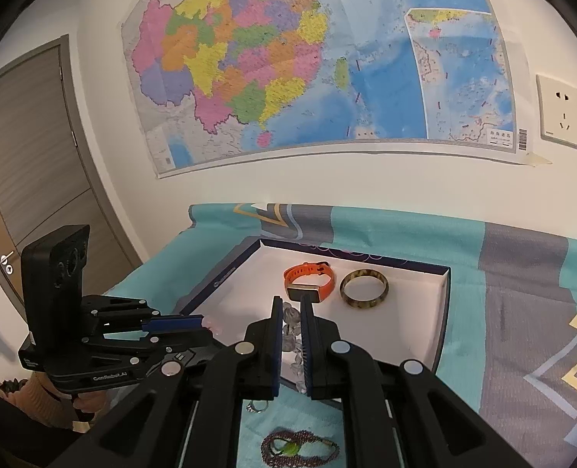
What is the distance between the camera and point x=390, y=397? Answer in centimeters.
6.1 cm
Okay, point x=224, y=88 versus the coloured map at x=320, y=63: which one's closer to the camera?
The coloured map at x=320, y=63
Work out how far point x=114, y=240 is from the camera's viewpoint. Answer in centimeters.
117.3 cm
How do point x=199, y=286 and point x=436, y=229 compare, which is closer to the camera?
Point x=436, y=229
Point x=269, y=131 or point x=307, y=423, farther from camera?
Point x=269, y=131
